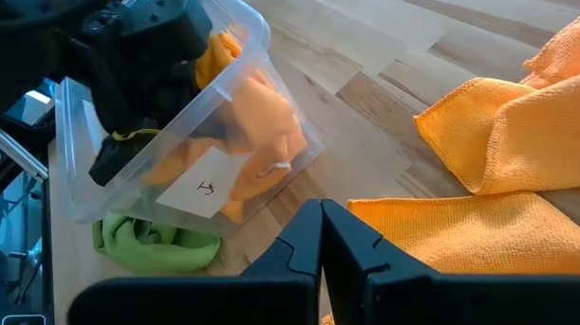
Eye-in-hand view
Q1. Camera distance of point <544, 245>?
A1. 17.8 cm

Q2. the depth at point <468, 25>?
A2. 29.1 cm

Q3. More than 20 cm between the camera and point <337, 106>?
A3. yes

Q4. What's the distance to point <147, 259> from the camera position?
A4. 30.1 cm

